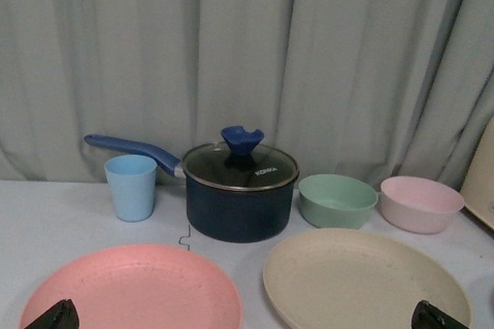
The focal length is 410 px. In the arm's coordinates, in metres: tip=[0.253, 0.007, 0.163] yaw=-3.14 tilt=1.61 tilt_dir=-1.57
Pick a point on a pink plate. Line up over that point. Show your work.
Pink plate: pixel (134, 321)
Going straight down, the gripper lands: below the picture
Error right in the picture ≈ -0.070 m
Error up in the picture ≈ 0.263 m
Picture right, in the arm's axes = (cos(yaw), sin(yaw)) = (cos(-3.14), sin(-3.14)) = (-1.000, -0.002)
Picture up, in the arm's axes = (-sin(yaw), cos(yaw)) = (0.002, -1.000)
Move = error right · picture right + error up · picture up = -0.070 · (-1.000, -0.002) + 0.263 · (0.002, -1.000) = (0.071, -0.263) m
Goal = tip + move = (0.253, 0.007) + (0.071, -0.263) = (0.324, -0.256) m
Distance to move = √(0.071² + (-0.263)²) = 0.272 m
Lined up already (within 0.02 m)? 0.272 ≥ 0.02, so no
